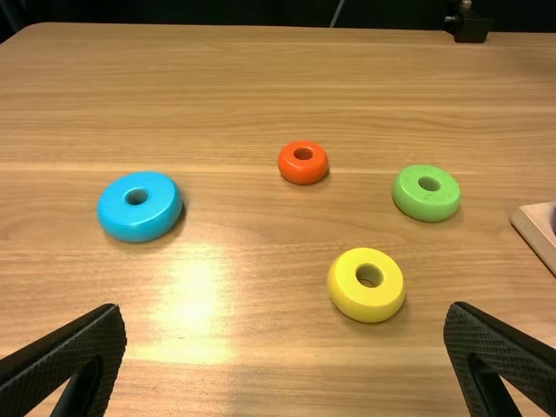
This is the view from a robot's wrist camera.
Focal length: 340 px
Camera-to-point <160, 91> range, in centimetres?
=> Roughly 39.8 cm.
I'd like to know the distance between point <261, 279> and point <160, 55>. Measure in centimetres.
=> roughly 38.1 cm
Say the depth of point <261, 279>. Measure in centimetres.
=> I'd estimate 22.9 cm.
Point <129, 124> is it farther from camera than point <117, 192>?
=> Yes
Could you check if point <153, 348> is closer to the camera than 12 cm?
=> No
